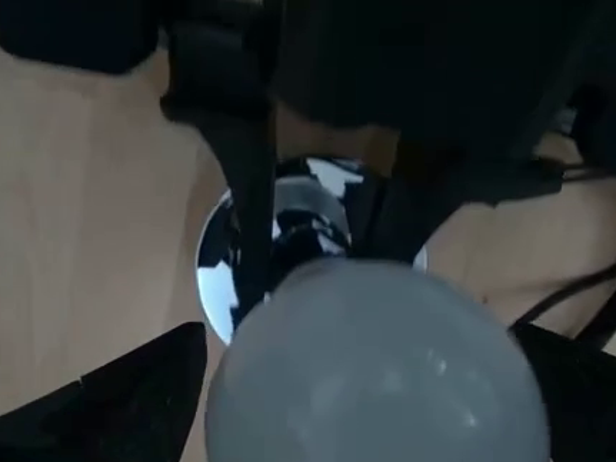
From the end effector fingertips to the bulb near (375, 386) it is 37 millimetres.
